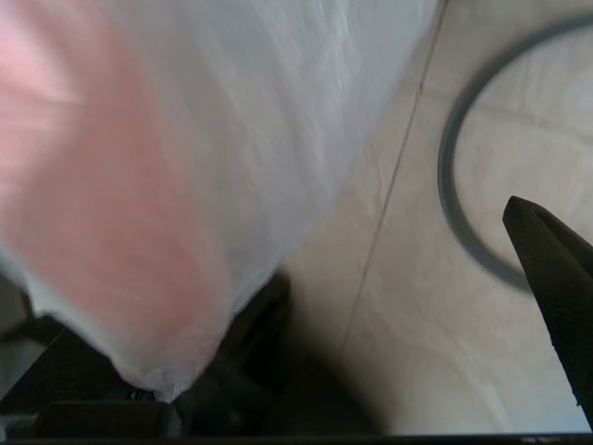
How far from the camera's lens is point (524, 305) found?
387 millimetres

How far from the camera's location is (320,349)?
53.5cm

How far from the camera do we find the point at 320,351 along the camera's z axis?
53.5 centimetres

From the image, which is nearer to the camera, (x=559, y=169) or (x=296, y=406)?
(x=559, y=169)

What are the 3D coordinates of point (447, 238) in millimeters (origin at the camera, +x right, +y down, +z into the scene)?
(156, 17, 395)

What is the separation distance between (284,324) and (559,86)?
15.98 inches

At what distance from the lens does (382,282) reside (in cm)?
45.0

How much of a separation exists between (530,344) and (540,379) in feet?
0.16

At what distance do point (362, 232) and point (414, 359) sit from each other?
0.18m

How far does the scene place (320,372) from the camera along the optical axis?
1.749 feet

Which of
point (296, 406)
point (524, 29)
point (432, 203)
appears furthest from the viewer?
point (296, 406)

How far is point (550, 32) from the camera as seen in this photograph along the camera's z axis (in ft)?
0.96

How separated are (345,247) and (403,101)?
0.17 m

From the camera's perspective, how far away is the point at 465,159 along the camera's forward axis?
35.9 centimetres

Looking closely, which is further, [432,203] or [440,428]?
[440,428]

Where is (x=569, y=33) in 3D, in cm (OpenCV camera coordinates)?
(21.4, -14.8, 28.9)

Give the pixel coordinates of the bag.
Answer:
(144, 155)

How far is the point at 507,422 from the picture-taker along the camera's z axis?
45.2 centimetres
